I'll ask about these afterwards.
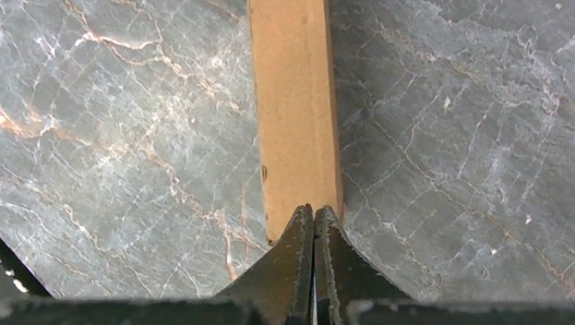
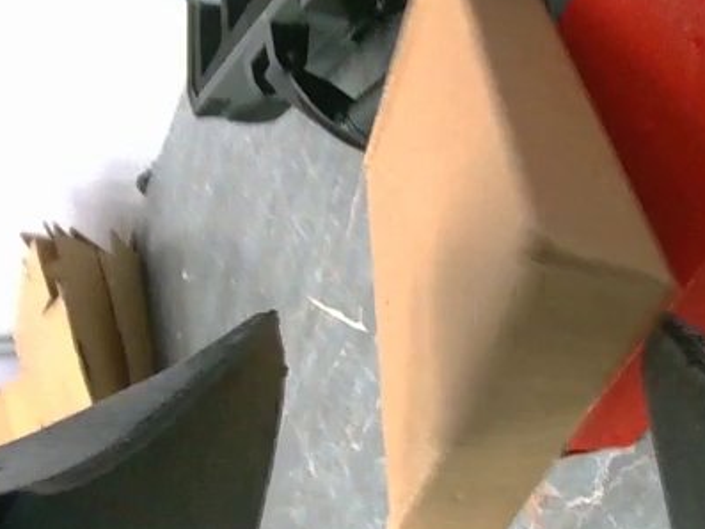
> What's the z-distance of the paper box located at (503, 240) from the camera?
Approximately 4.9 inches
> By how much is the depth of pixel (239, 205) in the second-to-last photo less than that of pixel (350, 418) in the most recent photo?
5.1 inches
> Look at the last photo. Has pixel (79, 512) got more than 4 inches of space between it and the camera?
No
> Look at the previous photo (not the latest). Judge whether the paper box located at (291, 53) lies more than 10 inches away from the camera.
No
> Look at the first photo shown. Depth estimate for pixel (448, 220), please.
Approximately 9.3 inches
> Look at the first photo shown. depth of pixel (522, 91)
Approximately 9.1 inches
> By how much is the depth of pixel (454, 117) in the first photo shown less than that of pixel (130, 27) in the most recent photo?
15.6 inches
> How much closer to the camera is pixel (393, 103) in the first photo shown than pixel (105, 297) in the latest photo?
19.6 inches
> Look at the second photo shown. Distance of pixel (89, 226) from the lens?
Approximately 34.3 inches
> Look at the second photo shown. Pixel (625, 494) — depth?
Approximately 8.2 inches
